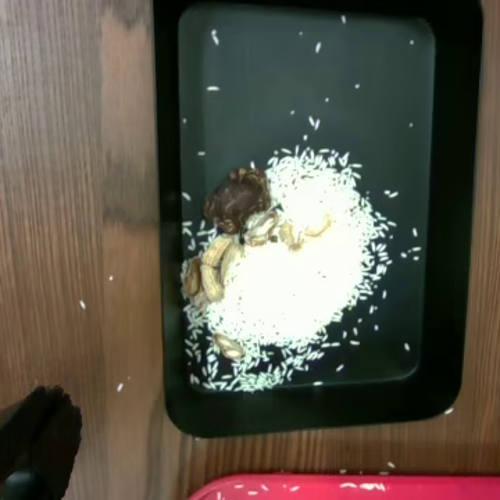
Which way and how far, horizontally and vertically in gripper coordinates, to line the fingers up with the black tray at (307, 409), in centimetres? 0.9 centimetres to the right, then 16.5 centimetres down
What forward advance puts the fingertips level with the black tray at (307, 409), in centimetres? 16.3 centimetres
